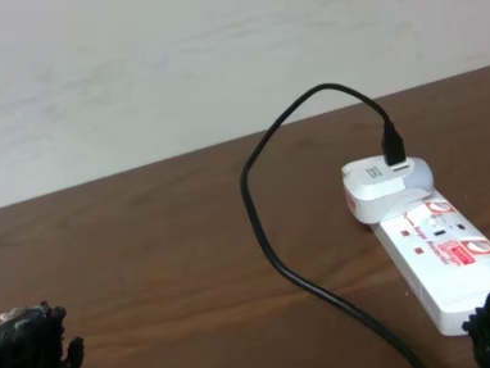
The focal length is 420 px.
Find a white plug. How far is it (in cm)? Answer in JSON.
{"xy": [385, 189], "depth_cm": 33.4}
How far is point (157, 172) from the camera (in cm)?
59.4
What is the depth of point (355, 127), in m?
0.55
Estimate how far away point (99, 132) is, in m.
0.59
